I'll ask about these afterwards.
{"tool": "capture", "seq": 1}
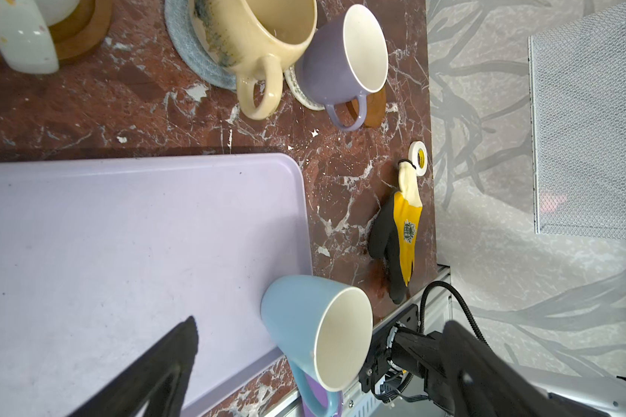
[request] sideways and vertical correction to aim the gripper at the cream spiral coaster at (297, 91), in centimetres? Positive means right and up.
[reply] (-2.2, +4.9)
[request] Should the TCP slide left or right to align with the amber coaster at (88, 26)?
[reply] left
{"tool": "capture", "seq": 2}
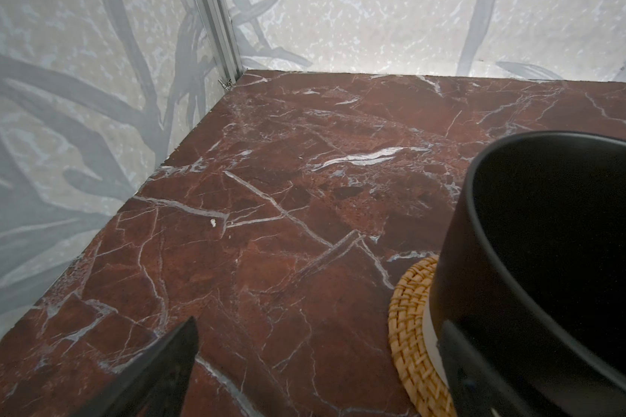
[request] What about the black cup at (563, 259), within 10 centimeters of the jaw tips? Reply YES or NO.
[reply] NO
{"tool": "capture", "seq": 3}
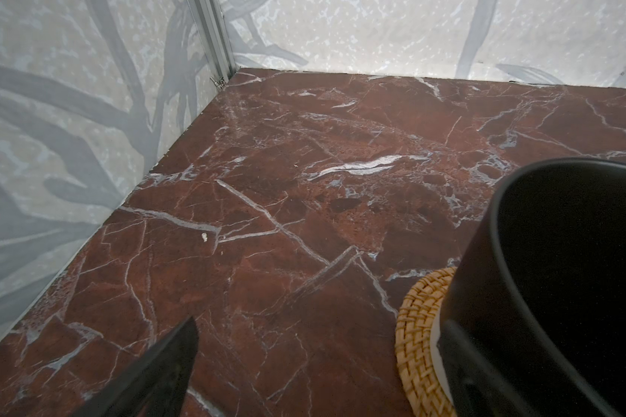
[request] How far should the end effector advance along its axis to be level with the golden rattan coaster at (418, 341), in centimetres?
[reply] 3.1
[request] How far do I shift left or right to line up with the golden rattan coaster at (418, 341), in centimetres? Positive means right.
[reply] +5.9
